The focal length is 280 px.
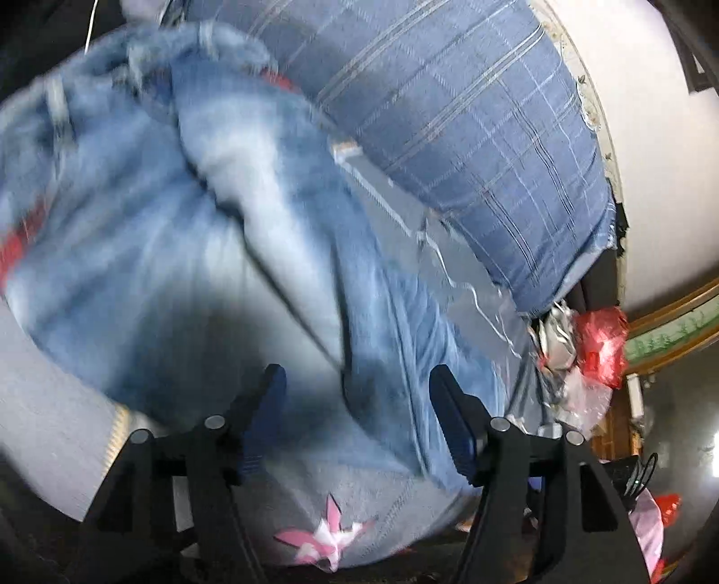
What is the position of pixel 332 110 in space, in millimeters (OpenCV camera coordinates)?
(-31, -238, 295)

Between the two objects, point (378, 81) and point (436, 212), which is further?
point (436, 212)

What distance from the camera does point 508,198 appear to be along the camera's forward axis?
0.400 meters

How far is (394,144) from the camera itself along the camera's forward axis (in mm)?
335

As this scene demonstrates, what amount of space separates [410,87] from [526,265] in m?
0.422

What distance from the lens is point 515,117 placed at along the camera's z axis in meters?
0.304

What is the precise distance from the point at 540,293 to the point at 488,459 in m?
0.659

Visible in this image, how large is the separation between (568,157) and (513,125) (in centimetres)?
15.4

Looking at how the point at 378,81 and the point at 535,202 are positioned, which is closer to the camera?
the point at 378,81

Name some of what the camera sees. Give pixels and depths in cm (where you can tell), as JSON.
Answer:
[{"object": "jeans", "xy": [202, 215]}, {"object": "blue pillow", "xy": [472, 134], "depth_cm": 32.6}]

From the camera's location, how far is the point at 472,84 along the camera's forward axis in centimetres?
27.3

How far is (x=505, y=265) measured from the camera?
0.499 metres

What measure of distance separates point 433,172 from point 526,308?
1.462ft

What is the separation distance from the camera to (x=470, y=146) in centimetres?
33.8

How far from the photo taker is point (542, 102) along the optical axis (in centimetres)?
28.3

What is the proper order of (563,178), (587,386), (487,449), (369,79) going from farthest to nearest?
(587,386) > (563,178) > (369,79) > (487,449)

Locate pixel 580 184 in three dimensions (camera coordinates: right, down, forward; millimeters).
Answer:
(453, -228, 386)

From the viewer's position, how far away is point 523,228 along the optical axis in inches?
17.44
